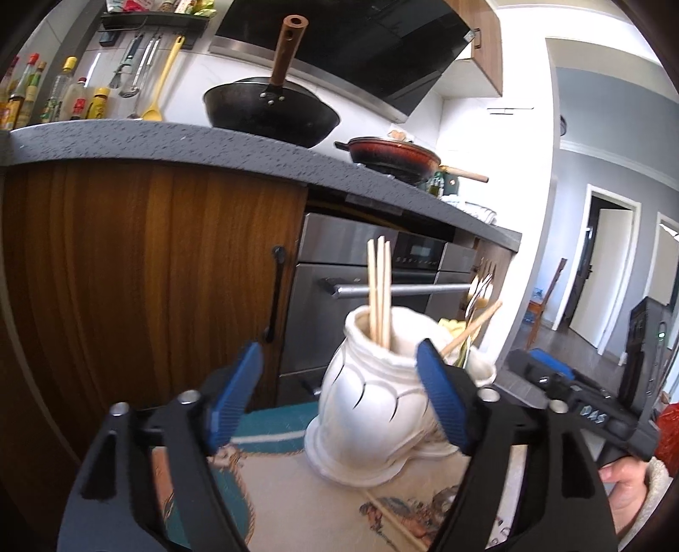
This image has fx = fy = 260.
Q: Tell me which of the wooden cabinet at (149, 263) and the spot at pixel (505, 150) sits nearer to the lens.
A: the wooden cabinet at (149, 263)
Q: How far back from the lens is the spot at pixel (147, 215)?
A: 24.1 cm
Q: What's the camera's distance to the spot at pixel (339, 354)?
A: 18.0 cm
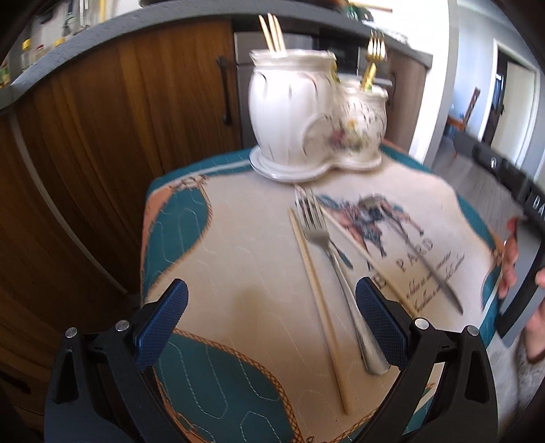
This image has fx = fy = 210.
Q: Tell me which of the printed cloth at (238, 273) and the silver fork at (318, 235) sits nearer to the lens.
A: the printed cloth
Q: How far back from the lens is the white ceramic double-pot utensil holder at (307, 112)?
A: 17.0 cm
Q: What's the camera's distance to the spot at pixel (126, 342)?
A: 5.5 cm
